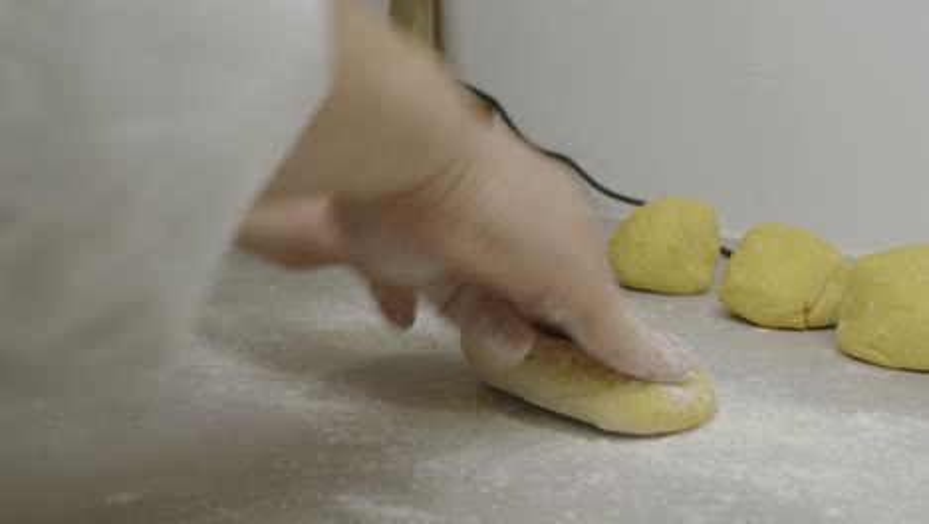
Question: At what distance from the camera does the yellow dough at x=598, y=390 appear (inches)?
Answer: 34.3 in

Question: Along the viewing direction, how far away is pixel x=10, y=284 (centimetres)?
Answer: 56.2 cm

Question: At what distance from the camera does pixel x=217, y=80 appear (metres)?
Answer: 0.568 m

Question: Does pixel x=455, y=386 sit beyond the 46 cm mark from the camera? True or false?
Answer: true

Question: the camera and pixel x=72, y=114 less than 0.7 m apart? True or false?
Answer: true

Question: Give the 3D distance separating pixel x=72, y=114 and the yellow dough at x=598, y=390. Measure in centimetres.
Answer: 40.4 cm

